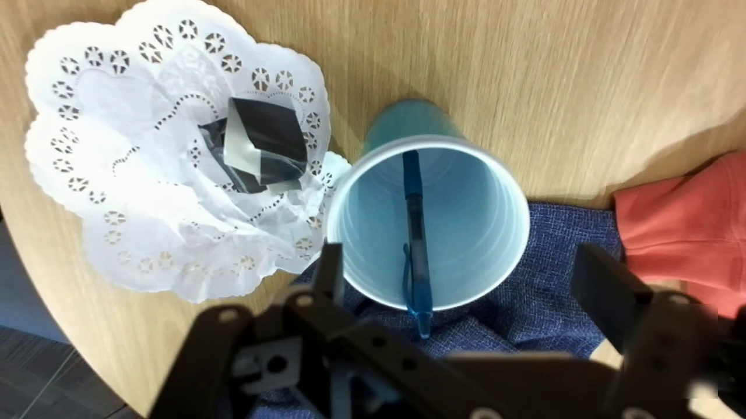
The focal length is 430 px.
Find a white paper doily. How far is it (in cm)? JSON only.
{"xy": [133, 80], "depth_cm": 26.9}
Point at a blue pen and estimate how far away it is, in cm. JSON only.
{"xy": [418, 293], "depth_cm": 22.1}
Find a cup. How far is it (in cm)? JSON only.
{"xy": [475, 205], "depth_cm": 25.6}
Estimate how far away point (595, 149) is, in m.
0.322
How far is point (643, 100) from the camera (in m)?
0.303
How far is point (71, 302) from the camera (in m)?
0.358
